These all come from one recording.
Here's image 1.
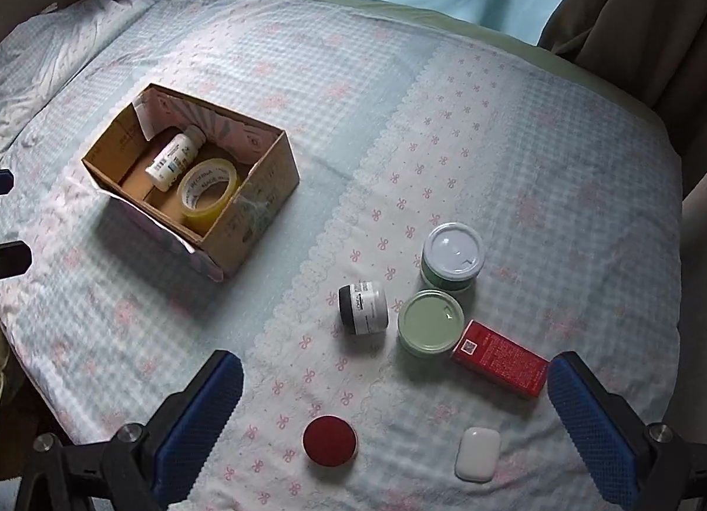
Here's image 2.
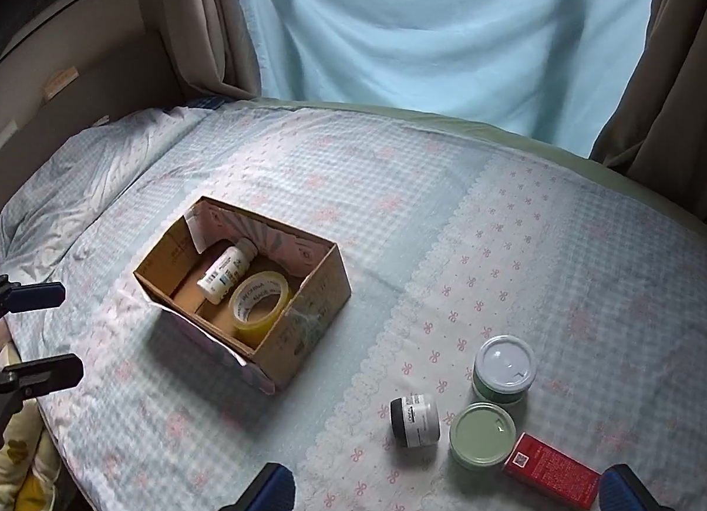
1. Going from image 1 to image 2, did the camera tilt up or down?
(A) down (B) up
B
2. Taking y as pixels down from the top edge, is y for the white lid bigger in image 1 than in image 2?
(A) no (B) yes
A
